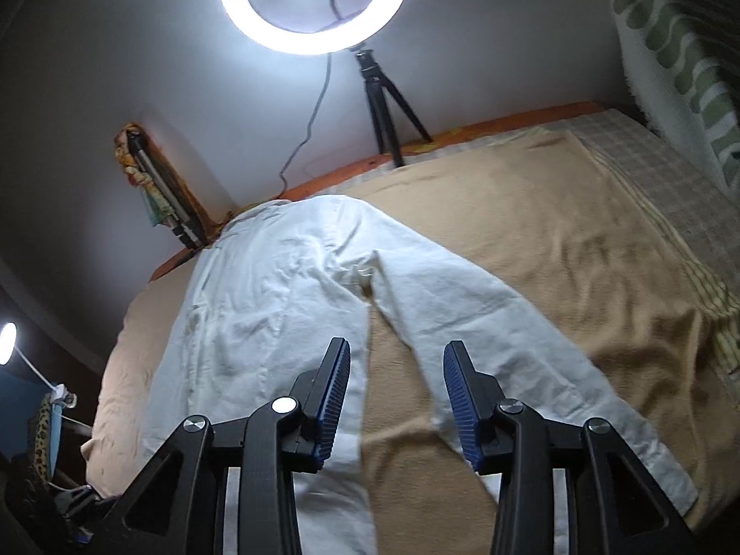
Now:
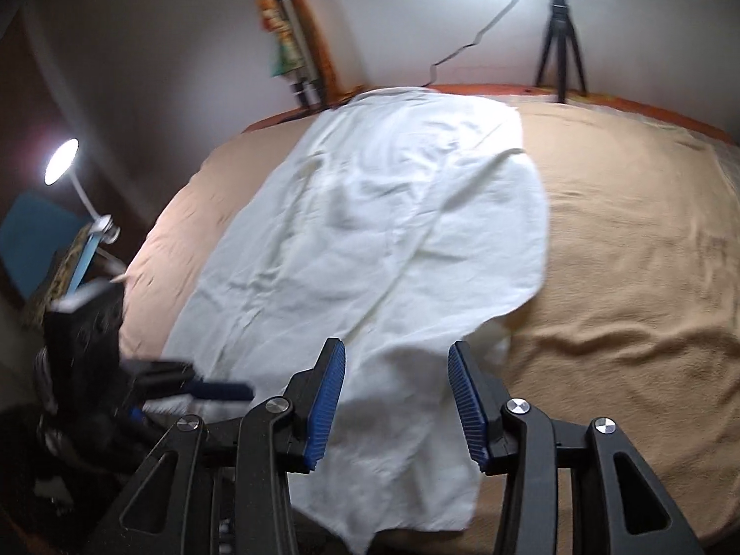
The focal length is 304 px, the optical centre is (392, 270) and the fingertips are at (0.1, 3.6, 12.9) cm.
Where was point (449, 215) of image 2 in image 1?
[299, 343]
